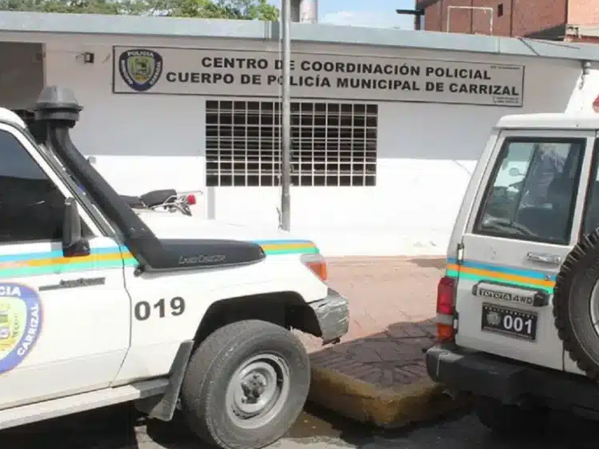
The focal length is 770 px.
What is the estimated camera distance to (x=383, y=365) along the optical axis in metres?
5.75

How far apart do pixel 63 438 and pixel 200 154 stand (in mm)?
6078

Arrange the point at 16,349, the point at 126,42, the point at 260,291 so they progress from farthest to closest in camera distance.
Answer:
the point at 126,42
the point at 260,291
the point at 16,349

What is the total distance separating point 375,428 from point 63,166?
253 centimetres

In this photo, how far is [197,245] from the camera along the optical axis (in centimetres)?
427

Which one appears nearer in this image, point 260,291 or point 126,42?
point 260,291

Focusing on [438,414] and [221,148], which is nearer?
[438,414]

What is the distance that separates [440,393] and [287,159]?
5057 millimetres

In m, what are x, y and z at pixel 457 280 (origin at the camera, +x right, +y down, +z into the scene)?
(0.88, 0.31, 4.24)

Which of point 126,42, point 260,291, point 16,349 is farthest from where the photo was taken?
point 126,42

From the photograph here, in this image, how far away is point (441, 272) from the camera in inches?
395

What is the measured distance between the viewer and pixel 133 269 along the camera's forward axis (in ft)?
13.2

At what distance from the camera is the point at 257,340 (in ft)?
14.4

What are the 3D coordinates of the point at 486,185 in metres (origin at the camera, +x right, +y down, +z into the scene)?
(1.03, -0.22, 4.18)

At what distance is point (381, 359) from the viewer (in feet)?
19.5

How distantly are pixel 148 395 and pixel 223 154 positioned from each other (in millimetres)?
6759

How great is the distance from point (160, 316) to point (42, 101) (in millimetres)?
1247

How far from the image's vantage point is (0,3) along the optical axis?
4767 cm

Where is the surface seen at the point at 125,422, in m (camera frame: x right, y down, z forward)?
(-1.12, 1.28, 5.09)

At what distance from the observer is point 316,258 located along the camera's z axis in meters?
4.84

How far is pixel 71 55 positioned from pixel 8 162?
6788 millimetres

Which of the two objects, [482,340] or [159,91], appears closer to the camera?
[482,340]

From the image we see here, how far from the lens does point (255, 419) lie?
179 inches
